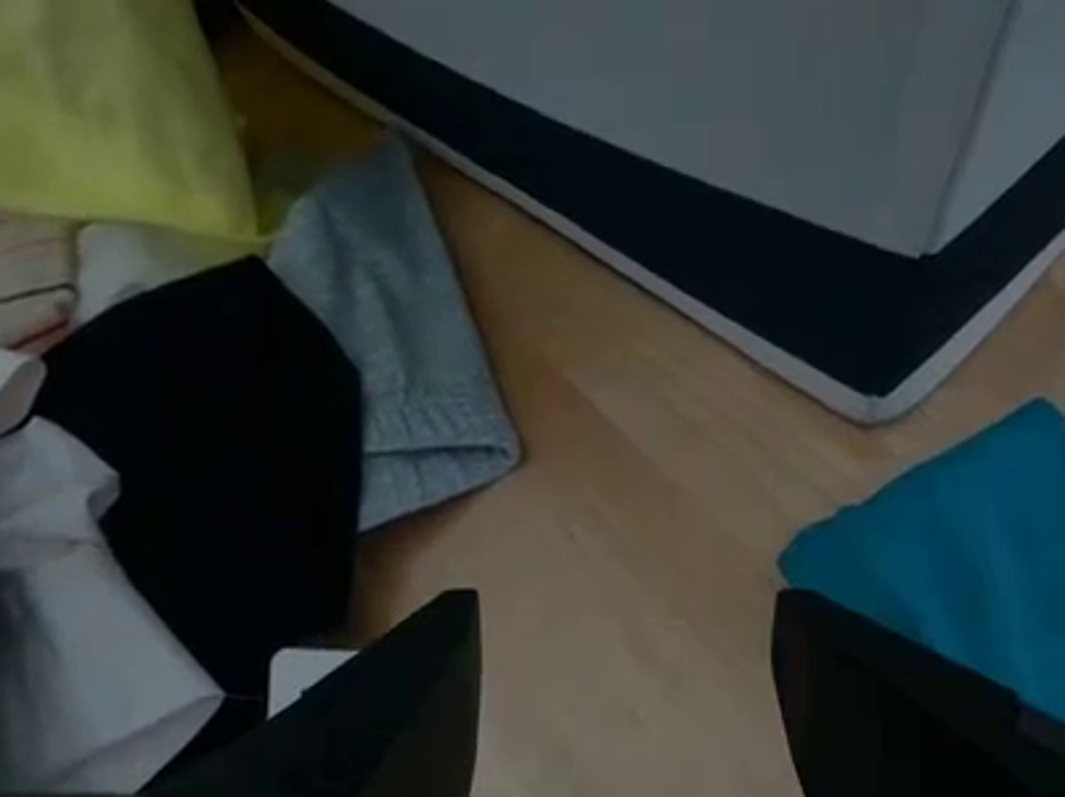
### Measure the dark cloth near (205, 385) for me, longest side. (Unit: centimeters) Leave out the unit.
11.5

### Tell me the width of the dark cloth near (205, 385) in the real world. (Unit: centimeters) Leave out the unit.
8.1

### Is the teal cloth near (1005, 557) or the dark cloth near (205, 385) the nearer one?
teal cloth

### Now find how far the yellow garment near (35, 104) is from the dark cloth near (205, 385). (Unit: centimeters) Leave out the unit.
9.7

